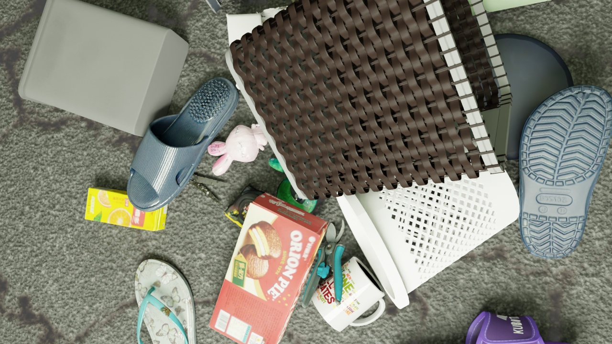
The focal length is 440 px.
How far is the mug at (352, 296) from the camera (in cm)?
68.7
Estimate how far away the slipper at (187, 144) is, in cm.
71.8
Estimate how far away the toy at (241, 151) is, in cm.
73.6
